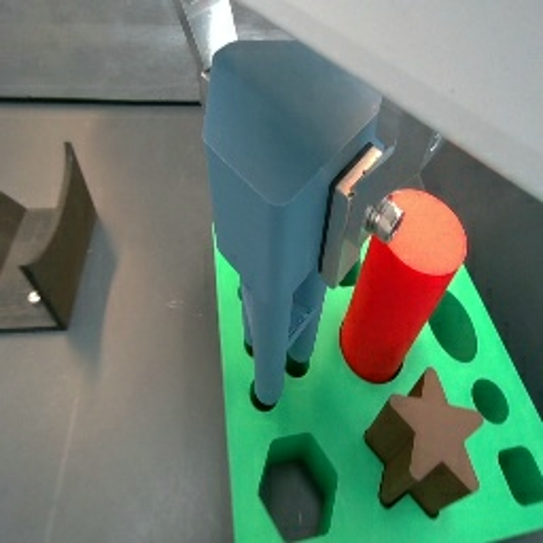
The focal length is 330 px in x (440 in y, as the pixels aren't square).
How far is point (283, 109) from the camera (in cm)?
12.5
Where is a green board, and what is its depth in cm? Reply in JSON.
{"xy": [321, 416], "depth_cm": 23.8}
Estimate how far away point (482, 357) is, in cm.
26.6
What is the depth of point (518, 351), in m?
0.297
